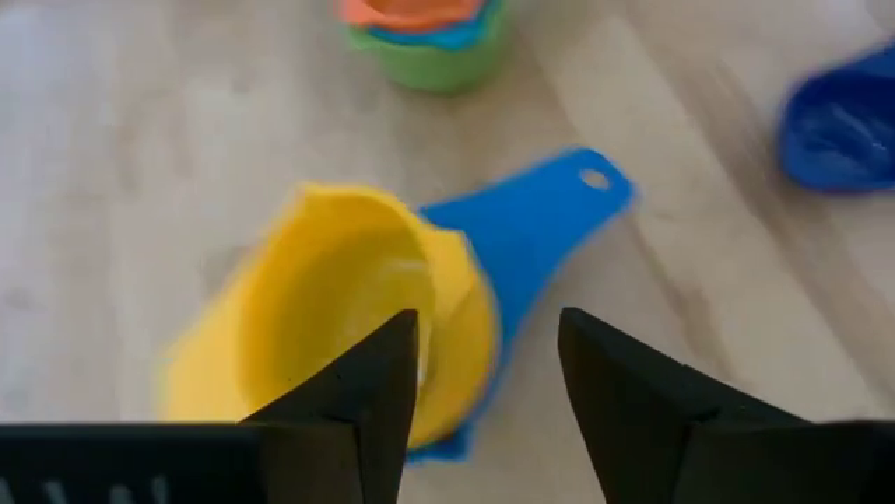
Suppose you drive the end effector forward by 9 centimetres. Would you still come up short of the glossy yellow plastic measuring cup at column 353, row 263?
Nope
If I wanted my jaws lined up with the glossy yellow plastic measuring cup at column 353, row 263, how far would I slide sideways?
Best guess: 4.4 centimetres left.
